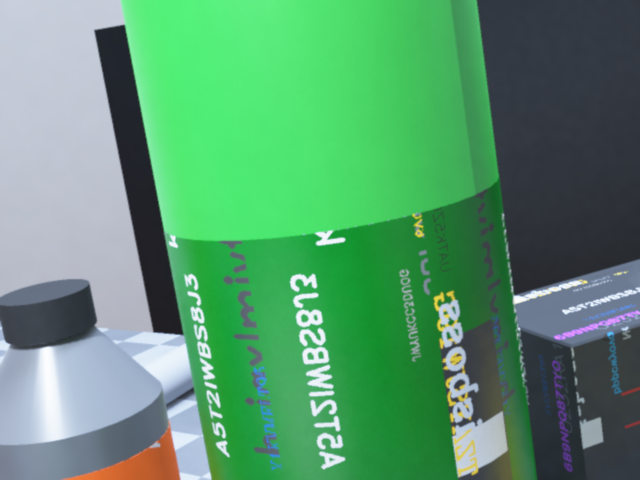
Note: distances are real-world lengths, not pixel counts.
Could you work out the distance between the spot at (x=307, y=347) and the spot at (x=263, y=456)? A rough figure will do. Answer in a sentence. As the crow flies, the spot at (x=307, y=347) to the spot at (x=263, y=456) is 3 cm.
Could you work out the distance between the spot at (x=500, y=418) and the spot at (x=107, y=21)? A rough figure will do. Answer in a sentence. As the crow flies, the spot at (x=500, y=418) to the spot at (x=107, y=21) is 297 cm.
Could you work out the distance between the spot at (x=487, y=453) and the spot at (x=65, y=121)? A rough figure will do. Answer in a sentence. As the crow flies, the spot at (x=487, y=453) to the spot at (x=65, y=121) is 292 cm.
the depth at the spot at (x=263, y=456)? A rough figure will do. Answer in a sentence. The distance between the lens and the spot at (x=263, y=456) is 26 cm.
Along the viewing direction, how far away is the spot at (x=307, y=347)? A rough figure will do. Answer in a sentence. The spot at (x=307, y=347) is at a depth of 25 cm.
